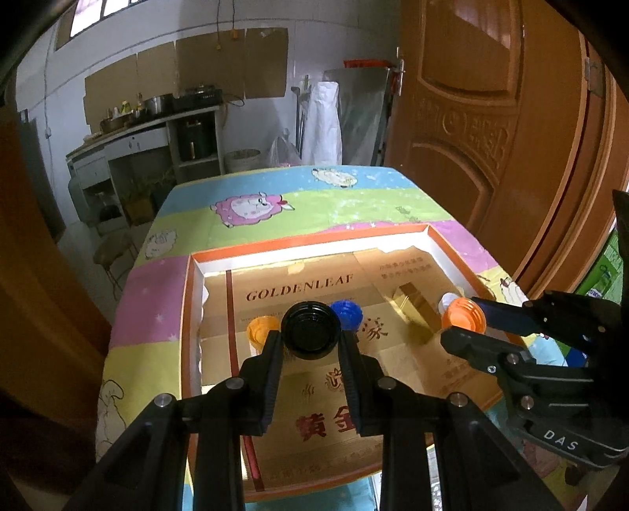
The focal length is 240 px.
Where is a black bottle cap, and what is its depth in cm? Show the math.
Location: (311, 327)
Edges: (289, 308), (331, 350)
Size in the image = √((331 − 289)² + (350 − 308)²) = 59 px
Actual size ≈ 3.0 cm
Depth = focal length × actual size ÷ size in the image = 240 × 3.0 ÷ 59 = 12.2 cm
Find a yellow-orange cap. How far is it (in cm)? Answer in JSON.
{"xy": [464, 313], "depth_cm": 13.6}
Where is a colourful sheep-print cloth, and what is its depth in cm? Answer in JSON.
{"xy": [241, 208], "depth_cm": 36.7}
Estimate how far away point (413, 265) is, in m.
0.276
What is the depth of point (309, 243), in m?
0.265
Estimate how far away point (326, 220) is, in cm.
34.4
